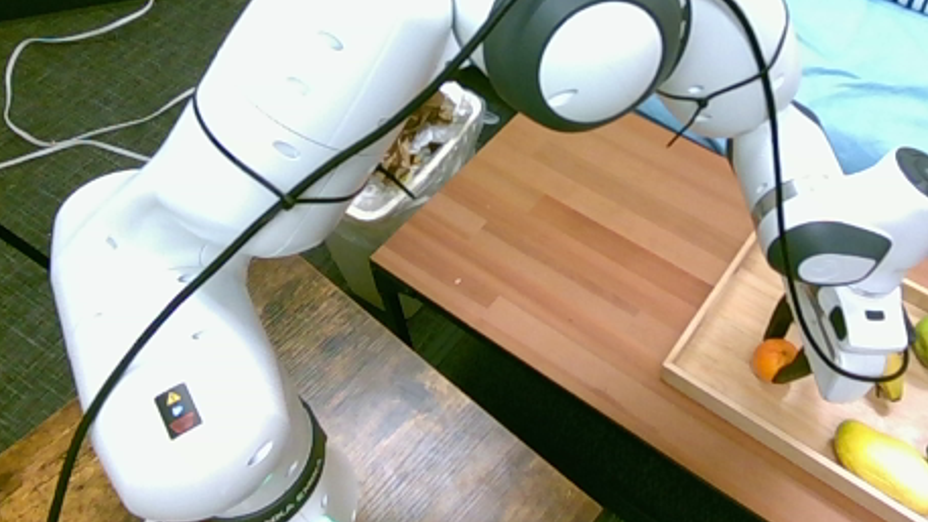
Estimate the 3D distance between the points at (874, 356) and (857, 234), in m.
0.167
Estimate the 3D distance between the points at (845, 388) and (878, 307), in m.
0.093
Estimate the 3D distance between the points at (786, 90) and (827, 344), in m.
0.414
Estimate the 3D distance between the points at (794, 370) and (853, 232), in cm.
28.4
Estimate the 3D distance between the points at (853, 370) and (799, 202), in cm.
20.2
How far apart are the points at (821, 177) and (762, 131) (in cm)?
21.9
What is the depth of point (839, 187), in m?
0.738
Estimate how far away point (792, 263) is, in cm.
73.4
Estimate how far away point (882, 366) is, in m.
0.814
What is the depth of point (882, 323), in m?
0.800
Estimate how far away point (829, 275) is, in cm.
73.9
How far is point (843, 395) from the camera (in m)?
0.837
